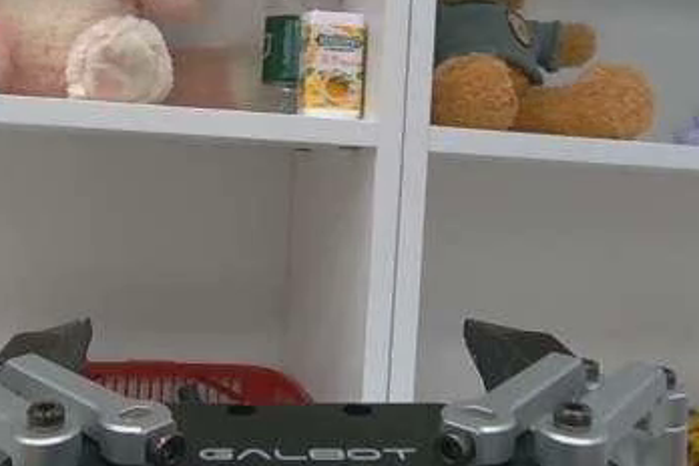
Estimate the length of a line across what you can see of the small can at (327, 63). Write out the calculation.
Physical size ~ 4.6 cm
Edge pixels: (302, 63), (364, 65)
Apparent size = sqrt((364 - 302)**2 + (65 - 63)**2) = 62 px
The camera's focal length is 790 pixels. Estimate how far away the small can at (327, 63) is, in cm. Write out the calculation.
Depth = focal length * physical size / apparent size = 790 * 4.6 / 62 = 58.6 cm
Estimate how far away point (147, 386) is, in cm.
73.7
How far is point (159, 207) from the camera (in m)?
0.76
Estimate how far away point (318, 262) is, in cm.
67.7
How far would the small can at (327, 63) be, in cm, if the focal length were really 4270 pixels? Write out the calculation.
Depth = focal length * physical size / apparent size = 4270 * 4.6 / 62 = 316.8 cm
